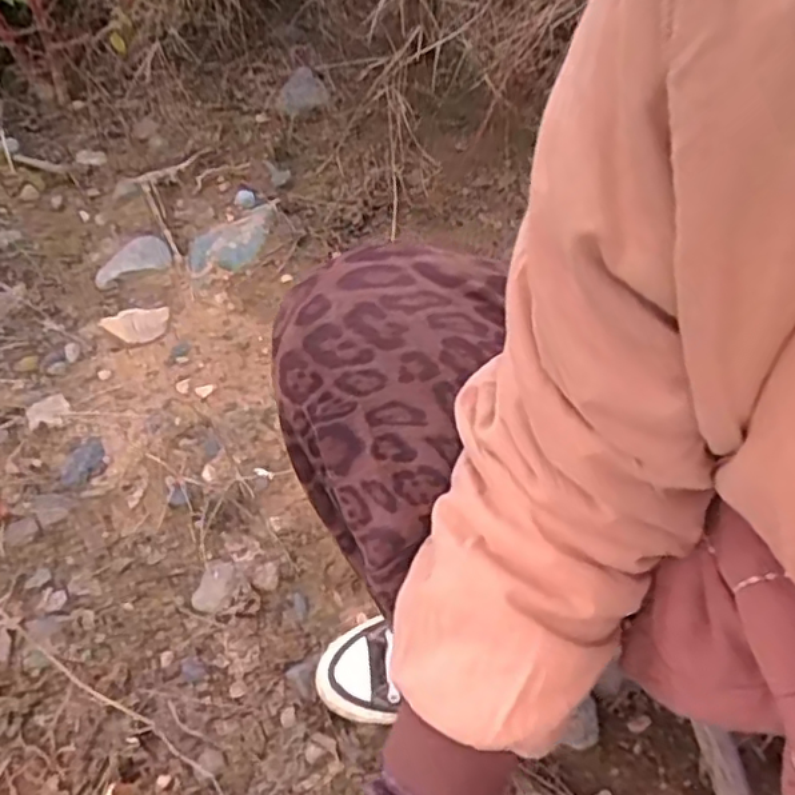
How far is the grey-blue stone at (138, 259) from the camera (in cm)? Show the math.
Endpoints: (94, 280), (172, 255)
Physical size: about 10.6 cm
Size in the image = sqrt((172 - 94)^2 + (280 - 255)^2) = 82 px
Focal length: about 750 px
Depth = focal length * physical size / size in the image = 750 * 10.6 / 82 = 97.0 cm
